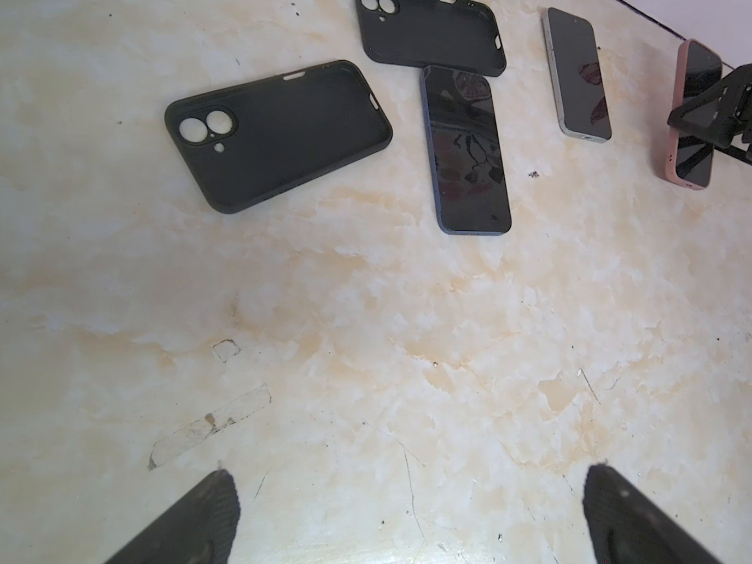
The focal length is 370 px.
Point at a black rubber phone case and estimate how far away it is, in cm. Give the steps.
Location: (309, 120)
Endpoints: (187, 165), (369, 86)
Span in pixels = sqrt((369 - 187)**2 + (165 - 86)**2) = 198 px
True span ~ 15.0 cm
Depth = focal length * true span / span in pixels = 370 * 15.0 / 198 = 28.0 cm
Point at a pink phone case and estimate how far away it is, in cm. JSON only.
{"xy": [681, 57], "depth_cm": 41.1}
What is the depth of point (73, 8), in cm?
23.4
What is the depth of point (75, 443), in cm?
19.0
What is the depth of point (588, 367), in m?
0.33
